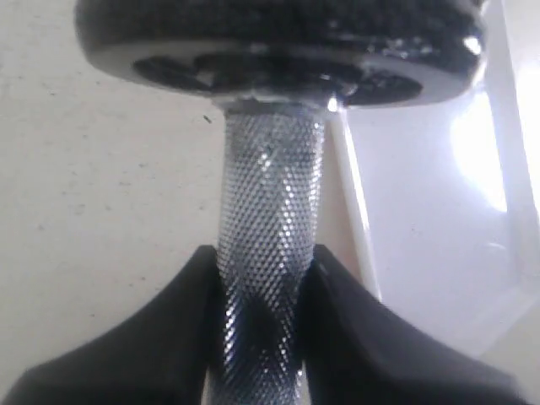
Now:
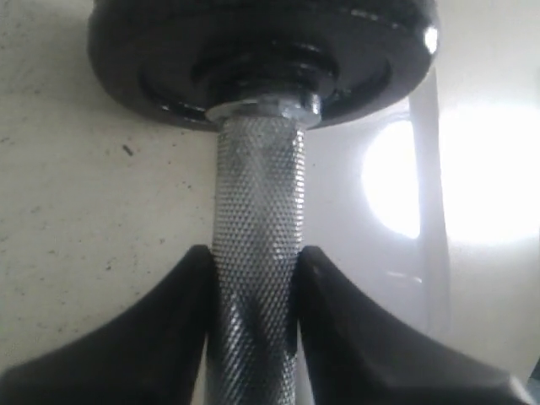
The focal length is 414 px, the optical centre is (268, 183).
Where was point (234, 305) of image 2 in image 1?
moved
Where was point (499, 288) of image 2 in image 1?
out of view
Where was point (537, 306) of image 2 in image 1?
out of view
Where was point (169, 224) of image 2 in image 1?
hidden
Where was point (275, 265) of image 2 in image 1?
moved
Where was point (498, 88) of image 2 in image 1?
out of view
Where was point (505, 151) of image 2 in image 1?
out of view
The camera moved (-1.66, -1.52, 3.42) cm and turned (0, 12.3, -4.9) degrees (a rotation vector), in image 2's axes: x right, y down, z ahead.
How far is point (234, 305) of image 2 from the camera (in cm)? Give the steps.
Match in image 1: it moved, so can't triangulate
Estimated depth ≈ 9.7 cm
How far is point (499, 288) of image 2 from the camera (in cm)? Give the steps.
Match in image 1: out of view, so can't triangulate
Estimated depth ≈ 44.6 cm
